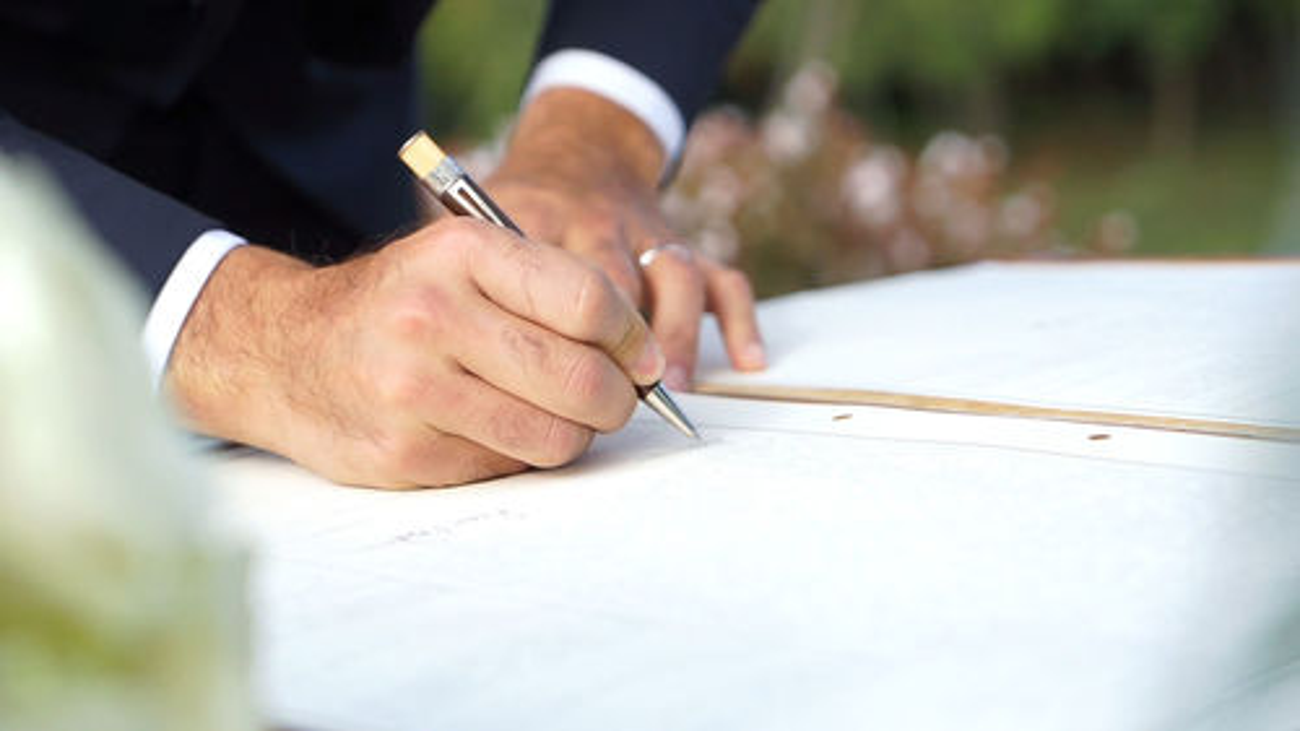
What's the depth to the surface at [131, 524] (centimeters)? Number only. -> 35.4
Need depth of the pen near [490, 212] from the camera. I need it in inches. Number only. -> 28.1
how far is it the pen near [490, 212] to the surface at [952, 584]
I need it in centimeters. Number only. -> 22.6
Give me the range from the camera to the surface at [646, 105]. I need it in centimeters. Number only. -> 104.1
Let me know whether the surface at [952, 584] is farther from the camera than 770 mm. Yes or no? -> no
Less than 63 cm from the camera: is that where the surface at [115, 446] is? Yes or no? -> yes
